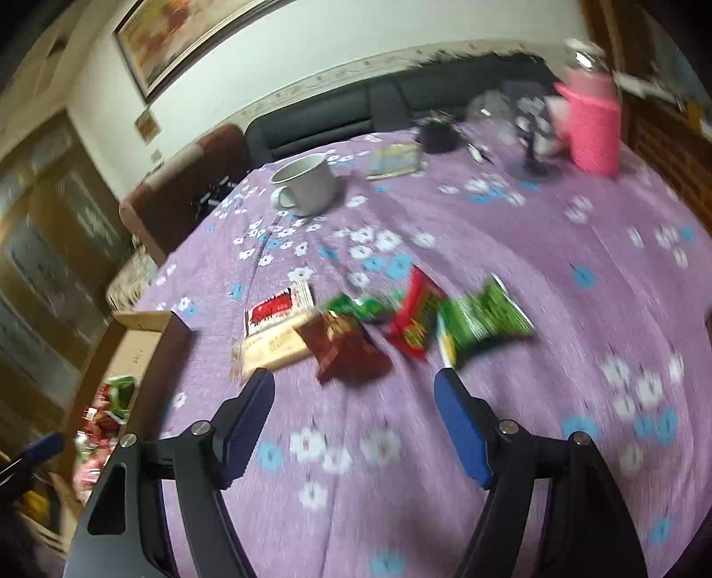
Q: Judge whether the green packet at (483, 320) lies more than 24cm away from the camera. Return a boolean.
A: false
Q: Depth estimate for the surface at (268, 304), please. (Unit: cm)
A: ~24.6cm
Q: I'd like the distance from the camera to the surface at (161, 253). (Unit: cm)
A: ~114.8cm
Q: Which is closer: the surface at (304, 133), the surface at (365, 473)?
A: the surface at (365, 473)
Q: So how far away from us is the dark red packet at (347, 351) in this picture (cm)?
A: ~16.8cm
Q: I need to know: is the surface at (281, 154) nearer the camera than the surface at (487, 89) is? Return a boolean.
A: false
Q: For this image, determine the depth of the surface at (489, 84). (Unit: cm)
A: ~86.9cm
